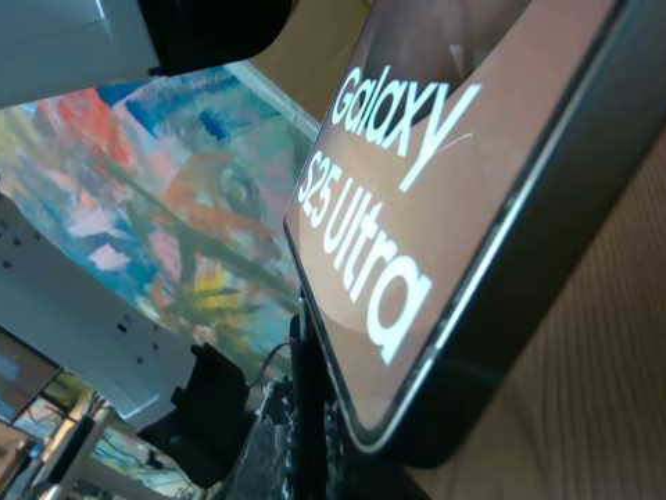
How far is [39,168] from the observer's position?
3.494 feet

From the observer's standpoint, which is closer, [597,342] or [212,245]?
[597,342]

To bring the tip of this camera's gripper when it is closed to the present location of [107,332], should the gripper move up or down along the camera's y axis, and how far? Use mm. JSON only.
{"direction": "down", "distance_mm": 24}

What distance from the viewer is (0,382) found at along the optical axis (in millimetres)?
1837

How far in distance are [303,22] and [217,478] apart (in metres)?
0.626

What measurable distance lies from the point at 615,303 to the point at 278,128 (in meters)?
0.665

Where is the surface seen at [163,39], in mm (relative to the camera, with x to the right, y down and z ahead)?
(-71, -88, 181)

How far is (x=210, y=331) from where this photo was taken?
139.9cm

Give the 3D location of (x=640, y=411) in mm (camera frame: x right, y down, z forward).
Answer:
(164, 86, 252)

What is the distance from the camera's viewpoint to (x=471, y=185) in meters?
0.040

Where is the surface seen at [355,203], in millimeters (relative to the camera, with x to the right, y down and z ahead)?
(3, -7, 66)

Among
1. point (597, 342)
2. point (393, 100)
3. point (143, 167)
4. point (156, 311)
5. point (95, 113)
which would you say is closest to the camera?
point (393, 100)

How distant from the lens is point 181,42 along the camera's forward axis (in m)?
0.182

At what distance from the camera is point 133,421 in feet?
1.059

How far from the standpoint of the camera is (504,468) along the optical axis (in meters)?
0.288

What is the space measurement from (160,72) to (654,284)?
0.306 meters

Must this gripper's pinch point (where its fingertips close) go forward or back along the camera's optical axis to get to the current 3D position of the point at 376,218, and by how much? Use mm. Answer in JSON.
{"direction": "back", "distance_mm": 37}

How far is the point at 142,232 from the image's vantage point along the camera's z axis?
45.11 inches

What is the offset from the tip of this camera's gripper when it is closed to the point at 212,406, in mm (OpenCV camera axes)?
(-90, 92, 264)

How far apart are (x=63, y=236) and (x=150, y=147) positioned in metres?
0.517

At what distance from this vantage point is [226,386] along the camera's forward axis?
0.374 meters

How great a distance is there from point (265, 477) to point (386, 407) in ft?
0.099

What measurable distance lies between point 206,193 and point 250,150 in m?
0.178

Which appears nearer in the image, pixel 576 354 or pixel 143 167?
pixel 576 354

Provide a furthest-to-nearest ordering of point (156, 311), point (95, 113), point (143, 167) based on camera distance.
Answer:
point (156, 311) → point (143, 167) → point (95, 113)

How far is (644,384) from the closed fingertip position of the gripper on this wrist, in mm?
245

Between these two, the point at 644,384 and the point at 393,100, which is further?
the point at 644,384
